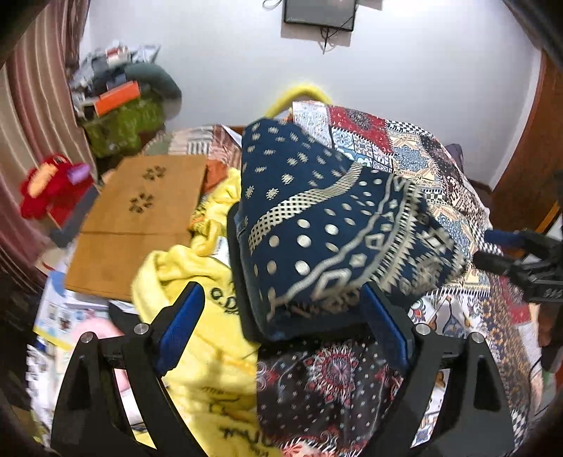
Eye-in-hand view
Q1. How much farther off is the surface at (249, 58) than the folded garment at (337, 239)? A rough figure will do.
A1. The distance from the camera to the surface at (249, 58) exceeds that to the folded garment at (337, 239) by 89cm.

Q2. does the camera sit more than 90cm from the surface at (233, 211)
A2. No

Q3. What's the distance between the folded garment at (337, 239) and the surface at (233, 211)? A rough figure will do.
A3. The 3D distance between the folded garment at (337, 239) and the surface at (233, 211) comes to 25cm.

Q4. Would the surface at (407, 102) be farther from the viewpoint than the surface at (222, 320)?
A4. Yes

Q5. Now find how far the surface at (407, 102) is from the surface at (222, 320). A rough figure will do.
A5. The direct distance between the surface at (222, 320) and the surface at (407, 102) works out to 164cm.

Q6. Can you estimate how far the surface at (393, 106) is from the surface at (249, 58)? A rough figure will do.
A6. The surface at (249, 58) and the surface at (393, 106) are 101cm apart.

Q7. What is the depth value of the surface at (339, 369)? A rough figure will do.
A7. The z-distance from the camera to the surface at (339, 369) is 23cm.

